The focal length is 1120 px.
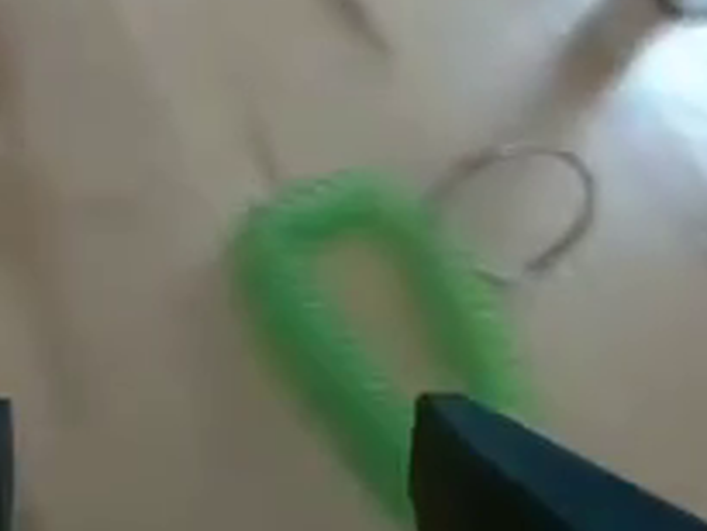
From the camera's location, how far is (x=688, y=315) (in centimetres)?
18.9

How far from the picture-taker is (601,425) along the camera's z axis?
172 millimetres

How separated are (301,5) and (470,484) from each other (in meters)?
0.12

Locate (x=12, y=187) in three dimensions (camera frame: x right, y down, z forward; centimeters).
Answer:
(-5.0, -1.1, 16.0)

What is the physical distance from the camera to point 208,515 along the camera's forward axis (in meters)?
0.14

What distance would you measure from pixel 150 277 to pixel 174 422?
0.02 meters

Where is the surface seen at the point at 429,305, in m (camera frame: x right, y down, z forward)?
(0.010, 0.006, 0.173)

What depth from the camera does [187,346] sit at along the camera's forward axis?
0.511 ft

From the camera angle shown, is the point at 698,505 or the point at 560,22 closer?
the point at 698,505

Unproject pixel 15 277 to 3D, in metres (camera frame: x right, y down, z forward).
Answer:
(-0.047, 0.002, 0.152)

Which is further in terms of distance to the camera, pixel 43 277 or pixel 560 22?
pixel 560 22

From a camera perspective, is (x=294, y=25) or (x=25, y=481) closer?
(x=25, y=481)

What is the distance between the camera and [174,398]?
0.495ft

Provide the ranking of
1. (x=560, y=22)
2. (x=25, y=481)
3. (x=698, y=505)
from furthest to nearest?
(x=560, y=22) > (x=698, y=505) > (x=25, y=481)

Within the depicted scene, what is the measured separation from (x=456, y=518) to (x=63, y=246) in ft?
0.26

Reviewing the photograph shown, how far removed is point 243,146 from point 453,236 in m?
0.04

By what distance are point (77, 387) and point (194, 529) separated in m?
0.02

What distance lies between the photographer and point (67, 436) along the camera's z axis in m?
0.14

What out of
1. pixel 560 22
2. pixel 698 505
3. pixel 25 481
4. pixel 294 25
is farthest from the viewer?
pixel 560 22

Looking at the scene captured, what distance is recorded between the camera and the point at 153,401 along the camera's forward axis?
14.9 centimetres

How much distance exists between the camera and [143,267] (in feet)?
0.53

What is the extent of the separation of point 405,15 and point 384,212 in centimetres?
4.6

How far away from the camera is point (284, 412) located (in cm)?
15.5
